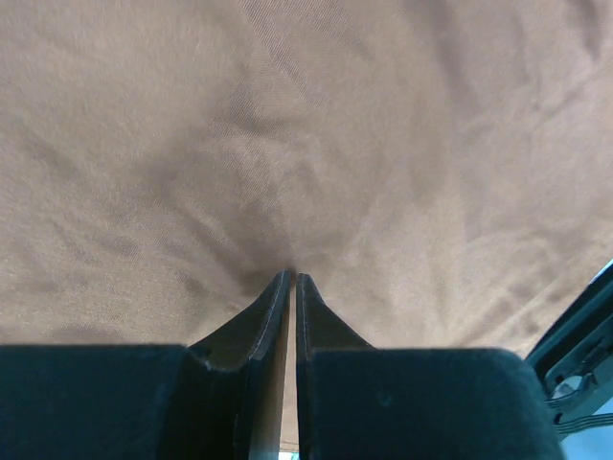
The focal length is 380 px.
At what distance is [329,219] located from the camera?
0.15 m

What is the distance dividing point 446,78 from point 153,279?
0.14m

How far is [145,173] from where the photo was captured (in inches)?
4.79

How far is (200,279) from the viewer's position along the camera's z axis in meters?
0.14

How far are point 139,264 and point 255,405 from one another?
0.10 m

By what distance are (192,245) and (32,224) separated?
0.05m

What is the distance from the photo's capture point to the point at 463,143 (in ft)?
0.53

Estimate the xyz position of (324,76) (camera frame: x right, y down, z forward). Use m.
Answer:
(0.005, -0.055, 0.130)

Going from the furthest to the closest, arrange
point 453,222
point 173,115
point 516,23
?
1. point 453,222
2. point 516,23
3. point 173,115

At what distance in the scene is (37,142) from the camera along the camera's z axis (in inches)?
4.25

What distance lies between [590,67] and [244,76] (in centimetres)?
16.1

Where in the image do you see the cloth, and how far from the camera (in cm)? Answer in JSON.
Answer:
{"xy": [306, 144], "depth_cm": 13.8}

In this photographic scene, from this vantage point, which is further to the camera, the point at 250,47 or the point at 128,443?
the point at 250,47

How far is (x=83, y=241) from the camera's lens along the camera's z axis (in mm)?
123

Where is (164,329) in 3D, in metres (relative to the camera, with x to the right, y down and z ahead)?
(-0.057, 0.037, 0.146)

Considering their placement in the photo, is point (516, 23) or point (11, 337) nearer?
point (11, 337)

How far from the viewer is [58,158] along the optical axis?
11.1 cm

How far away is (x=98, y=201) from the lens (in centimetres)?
12.0
